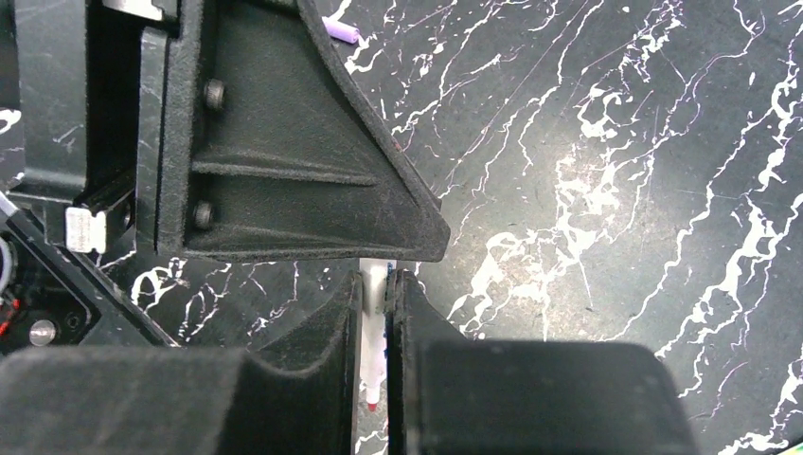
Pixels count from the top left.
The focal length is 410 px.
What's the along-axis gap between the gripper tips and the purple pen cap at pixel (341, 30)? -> The fingertips would draw level with the purple pen cap at pixel (341, 30) after a forward move of 10.0 inches.
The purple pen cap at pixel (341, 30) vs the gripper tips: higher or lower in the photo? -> In the photo, the purple pen cap at pixel (341, 30) appears higher than the gripper tips.
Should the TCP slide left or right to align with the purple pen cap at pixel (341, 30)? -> To grasp the purple pen cap at pixel (341, 30), the jaws have to slide left.
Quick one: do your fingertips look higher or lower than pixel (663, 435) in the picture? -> The fingertips are higher in the picture.
